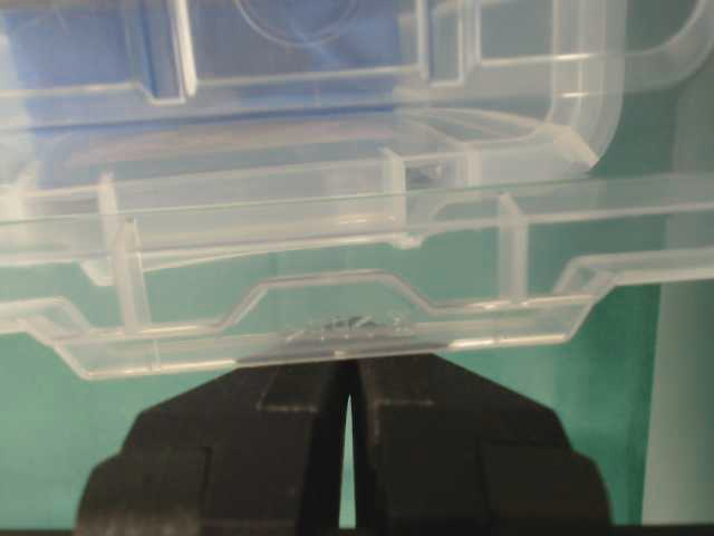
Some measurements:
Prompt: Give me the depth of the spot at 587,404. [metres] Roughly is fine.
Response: The spot at 587,404 sits about 0.36 metres away.

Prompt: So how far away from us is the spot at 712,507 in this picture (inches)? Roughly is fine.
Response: Roughly 16 inches.

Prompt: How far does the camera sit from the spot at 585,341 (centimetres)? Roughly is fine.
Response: The depth is 36 centimetres.

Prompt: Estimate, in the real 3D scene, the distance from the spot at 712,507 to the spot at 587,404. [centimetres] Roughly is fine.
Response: I'd say 10 centimetres.

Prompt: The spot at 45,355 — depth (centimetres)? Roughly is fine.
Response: I'd say 33 centimetres.

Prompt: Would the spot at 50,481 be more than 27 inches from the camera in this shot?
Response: no

